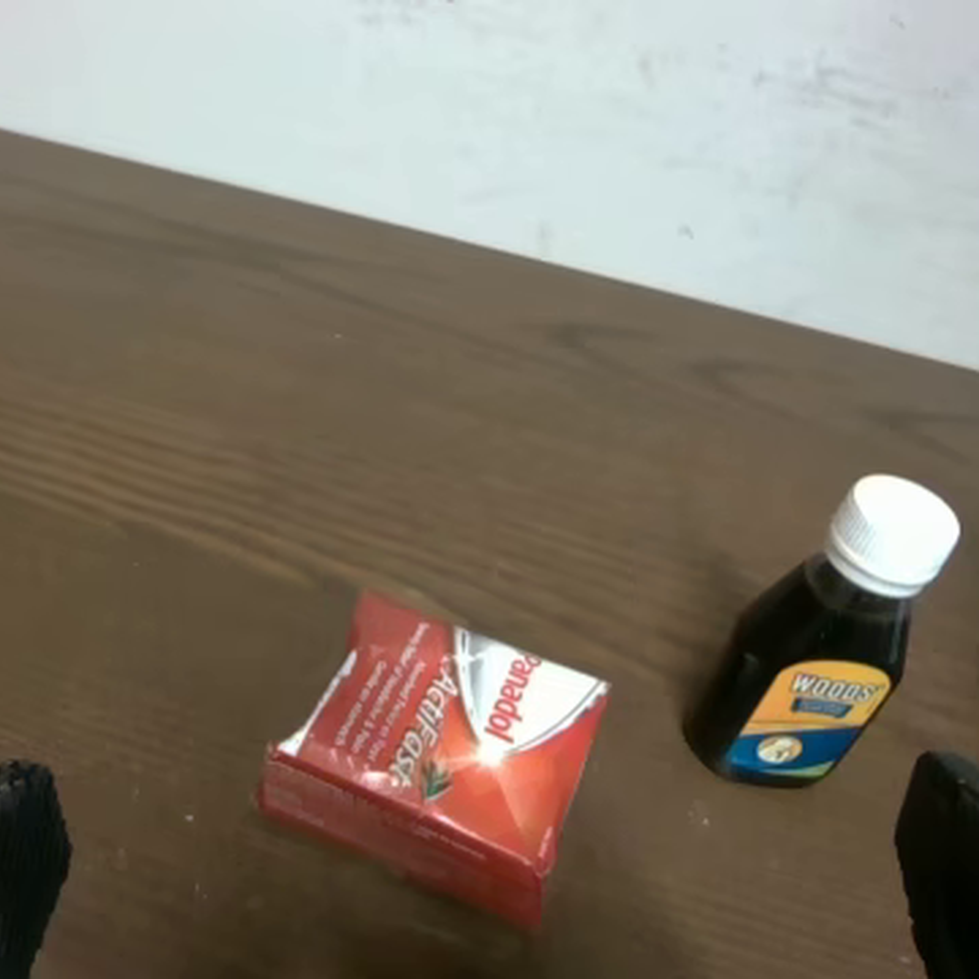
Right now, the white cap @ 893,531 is 181 mm from the gripper tips.
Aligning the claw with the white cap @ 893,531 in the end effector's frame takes 115 mm right and 40 mm down.
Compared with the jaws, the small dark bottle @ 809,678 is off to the right.
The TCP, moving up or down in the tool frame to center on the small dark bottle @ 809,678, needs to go 93 mm down.
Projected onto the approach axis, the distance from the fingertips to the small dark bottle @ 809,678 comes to 141 mm.
